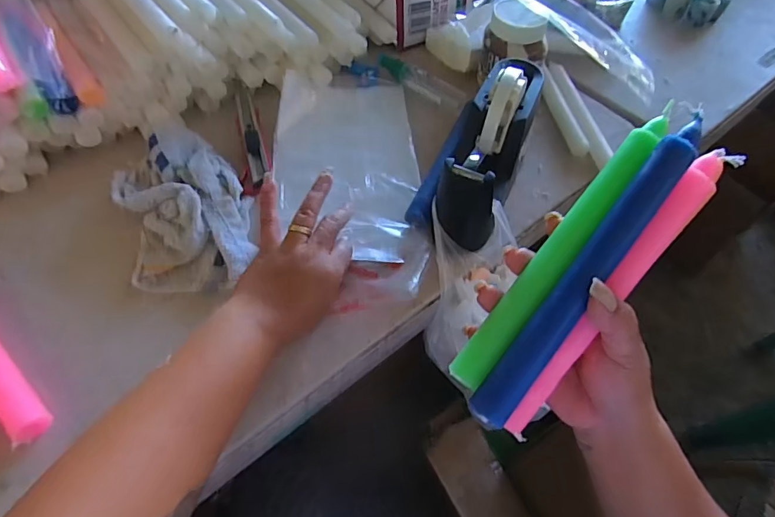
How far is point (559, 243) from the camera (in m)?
0.271
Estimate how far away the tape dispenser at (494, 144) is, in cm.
45.0
